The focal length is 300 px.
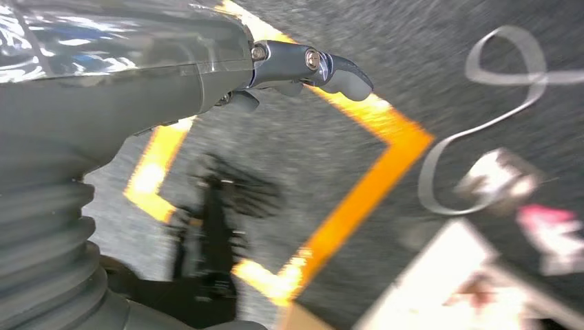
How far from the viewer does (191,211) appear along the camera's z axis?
953mm

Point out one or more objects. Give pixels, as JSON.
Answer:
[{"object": "white cable", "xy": [535, 79]}]
